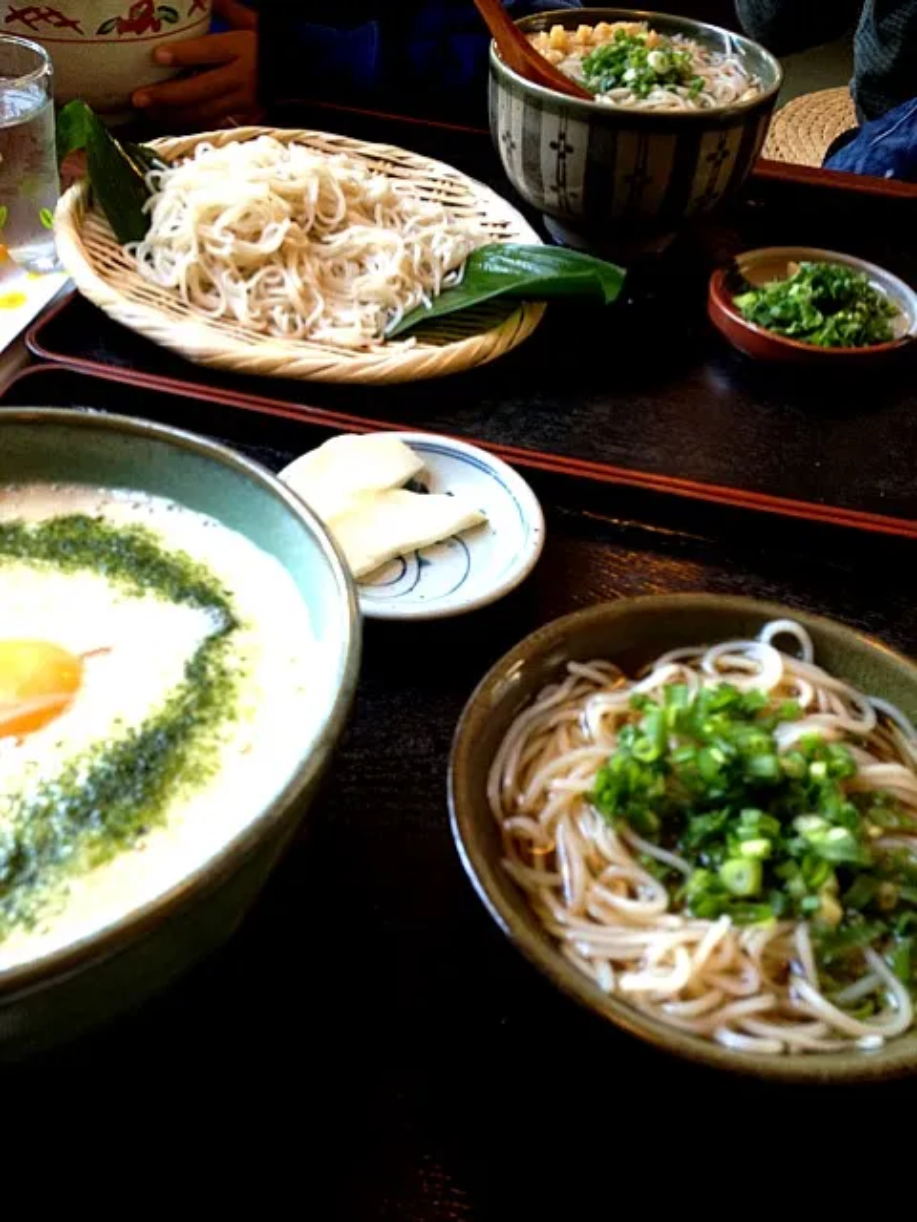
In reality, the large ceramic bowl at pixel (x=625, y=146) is 5.0 in wide.
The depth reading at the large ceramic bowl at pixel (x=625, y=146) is 32.0 in.
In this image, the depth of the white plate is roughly 27.8 in.
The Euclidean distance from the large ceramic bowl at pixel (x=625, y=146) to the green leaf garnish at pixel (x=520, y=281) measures 3.1 in.
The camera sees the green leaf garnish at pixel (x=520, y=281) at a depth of 32.3 in.
